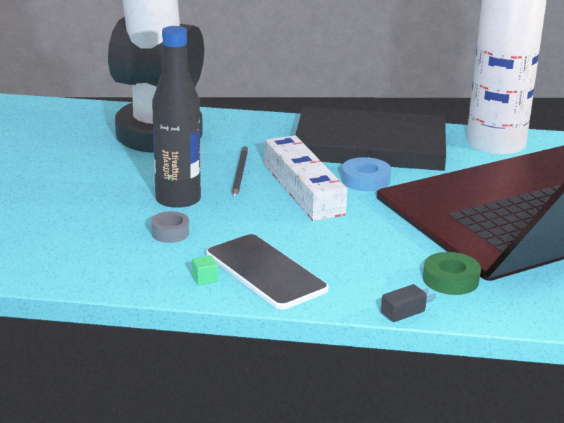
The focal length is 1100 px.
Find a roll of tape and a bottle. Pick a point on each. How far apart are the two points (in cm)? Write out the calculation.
Roll of tape: at (366, 174), depth ≈ 149.2 cm
Bottle: at (176, 126), depth ≈ 138.1 cm
Gap in the image plane ≈ 25.2 cm
Depth gap = 149.2 − 138.1 = 11.1 cm
Distance = √(gap in the image plane² + depth gap²) = √(25.2² + 11.1²) = 27.5 cm
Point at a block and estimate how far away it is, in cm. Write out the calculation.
Location: (204, 270)
Opposite edges: (202, 256), (207, 283)
Size in the image = √((207 − 202)² + (283 − 256)²) = 27 px
Actual size ≈ 3.2 cm
Depth = focal length × actual size / size in the image = 1100 × 3.2 / 27 = 130.4 cm
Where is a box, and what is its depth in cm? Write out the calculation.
Location: (374, 137)
Opposite edges: (295, 133), (445, 143)
Size in the image = √((445 − 295)² + (143 − 133)²) = 150 px
Actual size ≈ 21.4 cm
Depth = focal length × actual size / size in the image = 1100 × 21.4 / 150 = 156.9 cm
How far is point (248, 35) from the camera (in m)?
4.147
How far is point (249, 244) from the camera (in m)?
1.339
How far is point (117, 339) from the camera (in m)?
2.811
